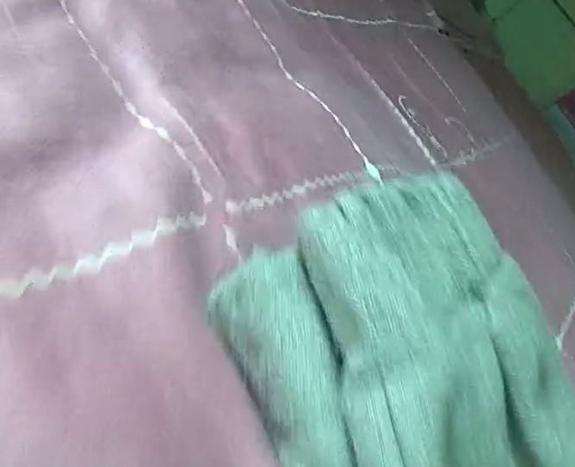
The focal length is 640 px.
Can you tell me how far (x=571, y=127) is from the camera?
1877mm

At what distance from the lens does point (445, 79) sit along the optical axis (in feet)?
1.709

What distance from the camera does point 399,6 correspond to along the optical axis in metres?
0.568

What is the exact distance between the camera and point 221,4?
0.258 m

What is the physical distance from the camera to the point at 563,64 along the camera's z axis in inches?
72.82

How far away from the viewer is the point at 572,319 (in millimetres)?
392

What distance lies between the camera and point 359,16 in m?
0.433
